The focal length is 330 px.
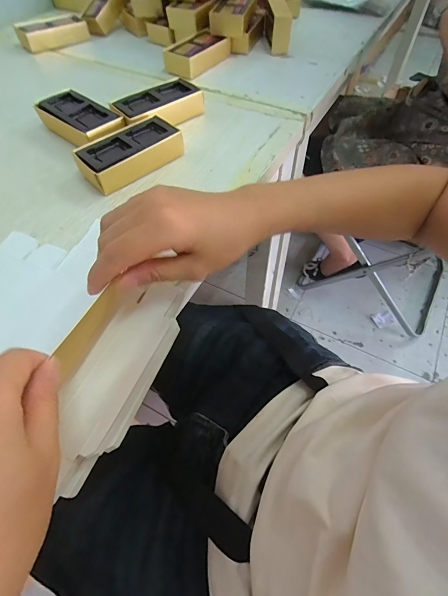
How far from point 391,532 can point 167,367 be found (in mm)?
305

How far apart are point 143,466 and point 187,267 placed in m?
0.257

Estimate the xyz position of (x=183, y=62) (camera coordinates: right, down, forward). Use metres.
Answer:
(-0.064, -0.375, 0.507)

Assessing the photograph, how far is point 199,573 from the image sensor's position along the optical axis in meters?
0.311

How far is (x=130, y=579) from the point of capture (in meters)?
0.329

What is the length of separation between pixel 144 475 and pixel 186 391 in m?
0.096

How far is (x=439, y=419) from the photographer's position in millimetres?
196

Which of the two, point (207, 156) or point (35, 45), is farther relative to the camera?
point (35, 45)

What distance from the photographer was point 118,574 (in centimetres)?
33.6

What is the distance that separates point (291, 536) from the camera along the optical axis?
246 mm

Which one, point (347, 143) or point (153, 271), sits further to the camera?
point (347, 143)

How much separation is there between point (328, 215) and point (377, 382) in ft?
0.666

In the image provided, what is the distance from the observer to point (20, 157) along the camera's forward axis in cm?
41.5

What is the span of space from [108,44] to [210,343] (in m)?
0.602

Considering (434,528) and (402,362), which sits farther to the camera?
(402,362)

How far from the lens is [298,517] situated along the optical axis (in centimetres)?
24.6

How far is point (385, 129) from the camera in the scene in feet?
2.491

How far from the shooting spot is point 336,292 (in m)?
1.114

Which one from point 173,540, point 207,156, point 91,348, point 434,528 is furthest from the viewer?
point 207,156

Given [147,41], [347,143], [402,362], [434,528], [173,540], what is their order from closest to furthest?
[434,528], [173,540], [147,41], [347,143], [402,362]

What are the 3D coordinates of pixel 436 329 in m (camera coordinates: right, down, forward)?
(0.688, 0.100, 1.044)

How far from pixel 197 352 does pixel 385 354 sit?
0.787 meters

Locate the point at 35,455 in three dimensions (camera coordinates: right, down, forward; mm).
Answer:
(-78, 65, 143)
